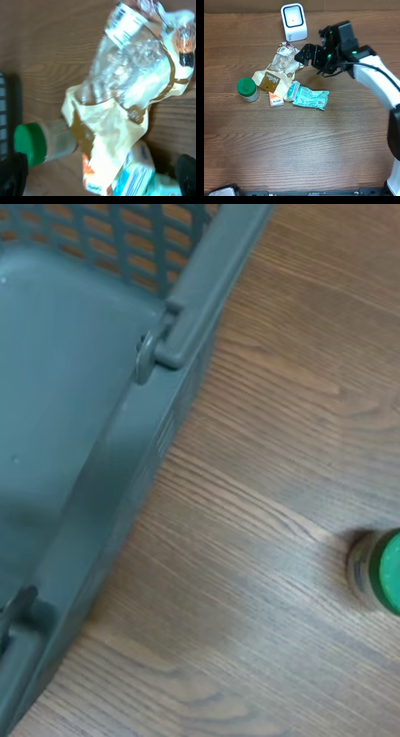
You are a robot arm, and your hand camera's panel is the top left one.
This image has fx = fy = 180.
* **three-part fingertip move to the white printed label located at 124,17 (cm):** 2.4 to the right, 7.0 up, 14.4 forward
